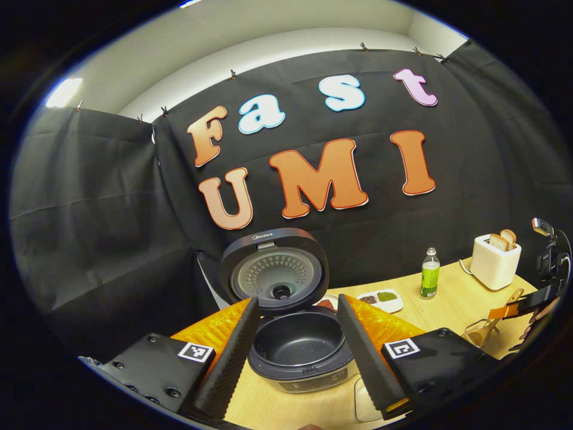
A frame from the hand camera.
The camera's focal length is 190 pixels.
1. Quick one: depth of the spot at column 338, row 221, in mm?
755 mm
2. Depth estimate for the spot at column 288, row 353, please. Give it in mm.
365 mm
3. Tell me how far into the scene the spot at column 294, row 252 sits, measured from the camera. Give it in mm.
369 mm
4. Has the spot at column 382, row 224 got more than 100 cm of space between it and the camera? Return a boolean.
False
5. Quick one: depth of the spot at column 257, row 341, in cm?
34.2 cm
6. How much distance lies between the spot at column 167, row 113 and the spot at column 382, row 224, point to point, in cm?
150.4 cm
